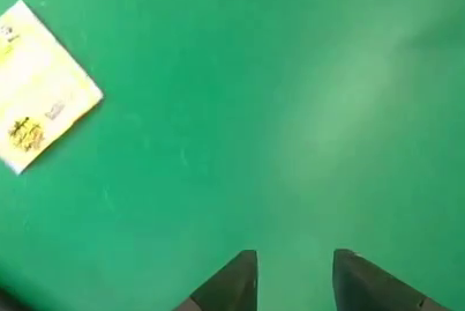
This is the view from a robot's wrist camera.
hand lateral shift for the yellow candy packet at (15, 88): Left 18 centimetres.
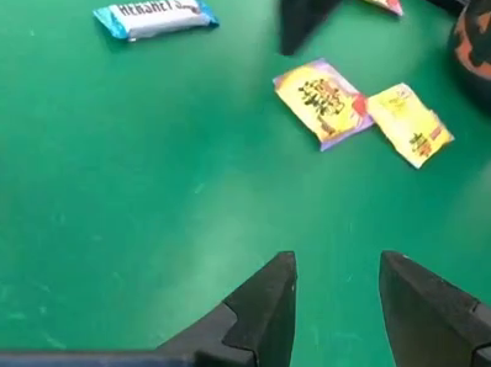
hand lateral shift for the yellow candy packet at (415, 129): Right 9 centimetres.
